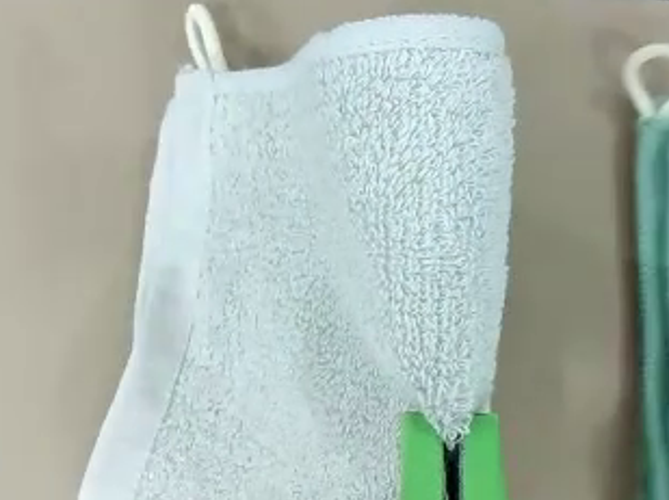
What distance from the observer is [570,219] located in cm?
27.7

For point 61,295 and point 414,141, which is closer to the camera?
point 414,141

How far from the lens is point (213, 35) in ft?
0.930

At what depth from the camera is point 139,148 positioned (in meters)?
0.292

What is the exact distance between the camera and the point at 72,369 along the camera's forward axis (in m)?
0.289

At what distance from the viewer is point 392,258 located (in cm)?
13.8

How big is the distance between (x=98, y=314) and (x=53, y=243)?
3.4 centimetres

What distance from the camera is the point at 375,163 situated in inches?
5.44

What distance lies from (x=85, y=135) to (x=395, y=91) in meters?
0.192

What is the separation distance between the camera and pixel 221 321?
8.99 inches

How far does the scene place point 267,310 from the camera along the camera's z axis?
0.212m

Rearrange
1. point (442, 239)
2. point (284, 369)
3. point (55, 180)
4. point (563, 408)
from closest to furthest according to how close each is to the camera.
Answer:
point (442, 239), point (284, 369), point (563, 408), point (55, 180)

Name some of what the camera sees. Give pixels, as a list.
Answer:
- cream-white terry-cloth towel (308, 275)

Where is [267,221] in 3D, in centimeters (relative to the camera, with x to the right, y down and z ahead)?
(-1.9, -0.8, 21.6)

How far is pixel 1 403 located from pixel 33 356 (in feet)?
0.082

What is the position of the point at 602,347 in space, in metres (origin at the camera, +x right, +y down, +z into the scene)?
(0.097, 0.036, 0.273)

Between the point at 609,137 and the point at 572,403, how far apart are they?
0.100m

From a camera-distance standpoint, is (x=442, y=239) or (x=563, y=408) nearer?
(x=442, y=239)
